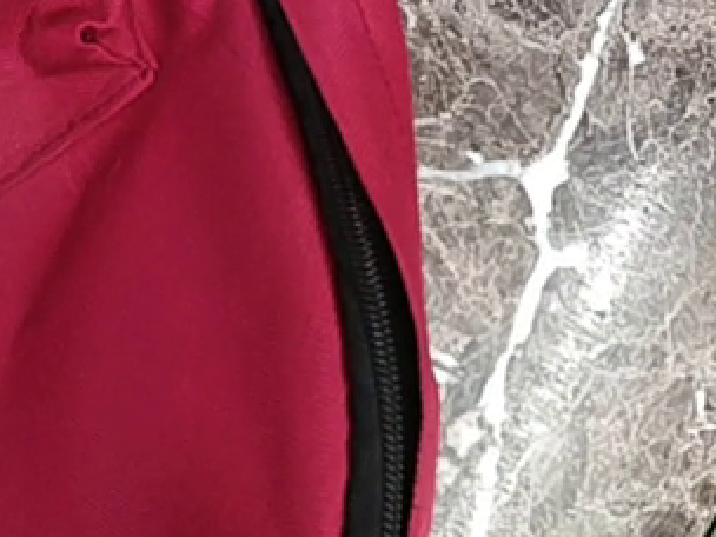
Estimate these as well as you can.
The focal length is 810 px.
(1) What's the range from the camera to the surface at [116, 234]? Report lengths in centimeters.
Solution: Roughly 19.8 cm.
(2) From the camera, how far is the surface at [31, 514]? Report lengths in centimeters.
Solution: It's roughly 19.5 cm from the lens.
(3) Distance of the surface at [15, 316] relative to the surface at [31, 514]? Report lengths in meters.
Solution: About 0.052 m, straight-line.
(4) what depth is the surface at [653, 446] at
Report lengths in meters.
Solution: 0.254 m or so.
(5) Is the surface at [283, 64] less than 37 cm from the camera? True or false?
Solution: true
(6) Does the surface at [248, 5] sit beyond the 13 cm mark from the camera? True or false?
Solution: true
